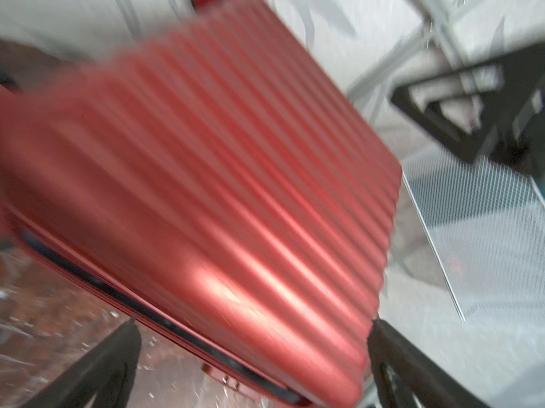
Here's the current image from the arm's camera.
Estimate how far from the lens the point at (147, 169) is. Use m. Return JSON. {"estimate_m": 0.151}
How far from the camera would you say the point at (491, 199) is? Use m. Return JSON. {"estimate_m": 0.472}
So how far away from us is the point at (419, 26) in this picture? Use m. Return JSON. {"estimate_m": 0.600}
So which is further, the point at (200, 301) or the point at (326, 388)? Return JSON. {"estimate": "point at (326, 388)"}
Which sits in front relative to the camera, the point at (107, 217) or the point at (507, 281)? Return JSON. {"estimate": "point at (107, 217)"}
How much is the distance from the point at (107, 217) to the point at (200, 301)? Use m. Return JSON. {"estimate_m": 0.077}
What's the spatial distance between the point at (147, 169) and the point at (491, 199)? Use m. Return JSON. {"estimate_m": 0.593}
